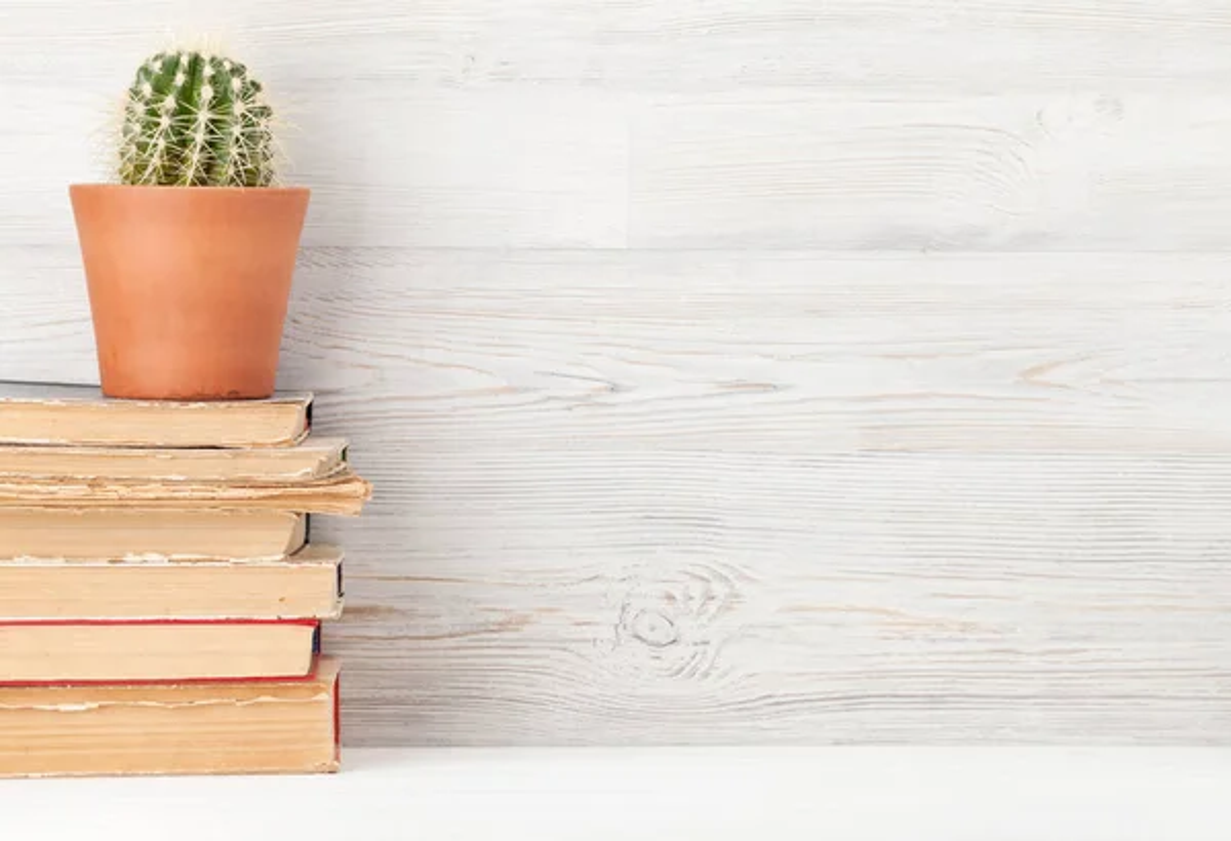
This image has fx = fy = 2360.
What's the distance between the cactus located at (195, 124) and the terracotta flower pot located at (189, 286)?
70 millimetres
The clay pot rim length?
105 millimetres
Looking at the cactus located at (195, 124), how wide is it?
66 millimetres
What's the distance to the terracotta flower pot from the camera position?
1026 millimetres
What does the terracotta flower pot measure across?
93 millimetres
